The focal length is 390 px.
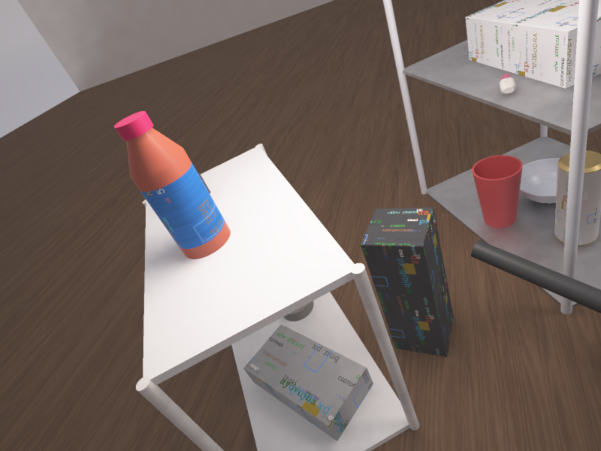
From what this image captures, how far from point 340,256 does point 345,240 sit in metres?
0.447

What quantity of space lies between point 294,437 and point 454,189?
544mm

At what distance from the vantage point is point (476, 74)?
0.542 meters

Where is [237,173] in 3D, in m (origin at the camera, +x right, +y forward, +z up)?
(-0.088, 0.539, 0.073)

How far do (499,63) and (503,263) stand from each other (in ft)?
0.919

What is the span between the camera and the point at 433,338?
1.625 ft

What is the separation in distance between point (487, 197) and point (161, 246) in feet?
1.619

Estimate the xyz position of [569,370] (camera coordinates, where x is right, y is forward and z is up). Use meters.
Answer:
(0.313, 0.448, -0.168)

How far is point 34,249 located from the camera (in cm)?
129.6

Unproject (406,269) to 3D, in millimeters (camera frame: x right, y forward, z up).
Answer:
(119, 431, -49)

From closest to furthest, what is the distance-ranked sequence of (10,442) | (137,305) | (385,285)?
1. (385,285)
2. (10,442)
3. (137,305)

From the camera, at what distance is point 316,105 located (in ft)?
4.736

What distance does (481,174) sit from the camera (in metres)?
0.644

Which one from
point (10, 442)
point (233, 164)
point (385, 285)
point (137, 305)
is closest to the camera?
point (385, 285)

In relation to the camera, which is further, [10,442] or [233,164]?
[10,442]

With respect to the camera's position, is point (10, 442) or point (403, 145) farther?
point (403, 145)

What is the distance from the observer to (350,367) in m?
0.494

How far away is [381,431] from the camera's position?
45.9cm

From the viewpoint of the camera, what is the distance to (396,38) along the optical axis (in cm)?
62.7

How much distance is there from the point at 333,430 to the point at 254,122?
50.74 inches

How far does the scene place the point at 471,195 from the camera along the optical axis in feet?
2.428

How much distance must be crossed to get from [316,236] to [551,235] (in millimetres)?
444
